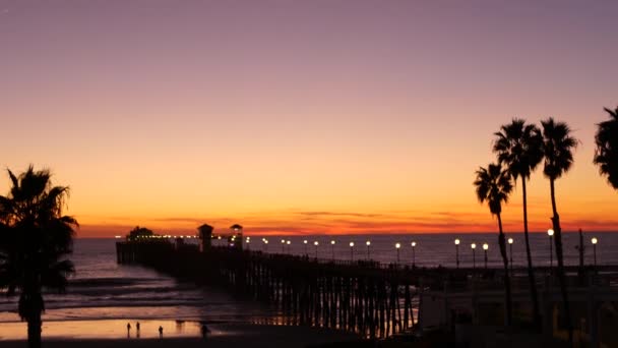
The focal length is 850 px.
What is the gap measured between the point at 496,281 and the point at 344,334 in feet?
70.2

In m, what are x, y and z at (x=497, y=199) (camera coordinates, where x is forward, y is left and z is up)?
(38.38, -8.56, -1.18)

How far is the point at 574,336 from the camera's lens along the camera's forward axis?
3112 cm

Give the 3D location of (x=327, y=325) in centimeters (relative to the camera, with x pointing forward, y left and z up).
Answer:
(6241, -139, -1114)

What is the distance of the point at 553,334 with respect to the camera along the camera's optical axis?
3200cm

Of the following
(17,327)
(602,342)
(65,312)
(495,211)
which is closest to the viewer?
(602,342)

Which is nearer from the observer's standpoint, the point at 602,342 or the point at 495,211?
the point at 602,342

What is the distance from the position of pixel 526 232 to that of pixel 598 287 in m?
6.15

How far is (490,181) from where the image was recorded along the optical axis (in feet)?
126

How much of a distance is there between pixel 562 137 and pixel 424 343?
31.3 feet

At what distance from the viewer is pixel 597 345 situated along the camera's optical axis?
2975cm

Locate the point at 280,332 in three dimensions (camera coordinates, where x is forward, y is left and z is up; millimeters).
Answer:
(55719, 1909, -10418)

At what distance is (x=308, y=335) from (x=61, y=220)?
36288 mm

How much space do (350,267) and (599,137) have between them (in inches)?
1632

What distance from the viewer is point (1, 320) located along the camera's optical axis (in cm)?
6612

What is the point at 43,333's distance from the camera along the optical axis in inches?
2260

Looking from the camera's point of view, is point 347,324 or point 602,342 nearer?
point 602,342

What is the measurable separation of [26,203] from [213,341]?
113ft

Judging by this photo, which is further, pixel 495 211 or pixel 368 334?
pixel 368 334

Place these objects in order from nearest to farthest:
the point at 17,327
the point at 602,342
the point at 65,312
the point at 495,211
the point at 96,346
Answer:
the point at 602,342
the point at 495,211
the point at 96,346
the point at 17,327
the point at 65,312

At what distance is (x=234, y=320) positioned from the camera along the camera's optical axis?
66312 mm

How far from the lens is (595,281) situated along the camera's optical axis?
3119cm

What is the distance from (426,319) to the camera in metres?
36.8
